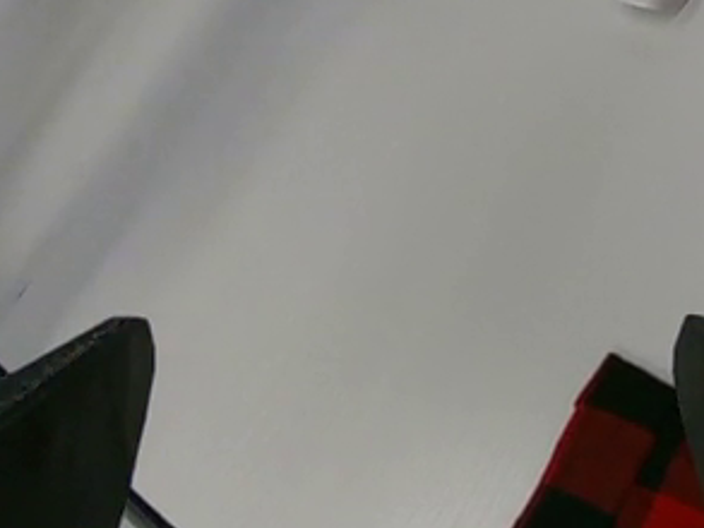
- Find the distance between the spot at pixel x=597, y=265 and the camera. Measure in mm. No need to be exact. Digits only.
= 447
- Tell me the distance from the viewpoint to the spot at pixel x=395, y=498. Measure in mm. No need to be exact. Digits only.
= 452
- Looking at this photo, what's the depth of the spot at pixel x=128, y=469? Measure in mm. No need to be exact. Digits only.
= 145
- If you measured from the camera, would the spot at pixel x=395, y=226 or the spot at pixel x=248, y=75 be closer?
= spot at pixel x=395, y=226
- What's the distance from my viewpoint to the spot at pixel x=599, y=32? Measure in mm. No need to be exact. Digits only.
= 494
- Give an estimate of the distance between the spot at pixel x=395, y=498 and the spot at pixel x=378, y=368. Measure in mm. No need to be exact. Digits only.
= 65
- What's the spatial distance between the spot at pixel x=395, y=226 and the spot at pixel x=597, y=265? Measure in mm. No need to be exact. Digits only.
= 114
